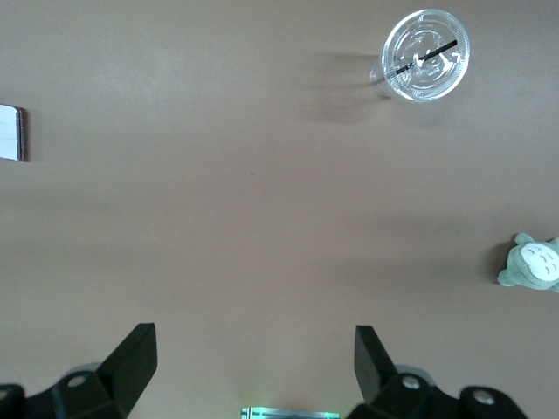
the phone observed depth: 53.2 cm.
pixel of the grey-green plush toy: [532, 265]
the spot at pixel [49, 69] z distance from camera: 52.7 cm.
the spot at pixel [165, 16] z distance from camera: 50.7 cm.
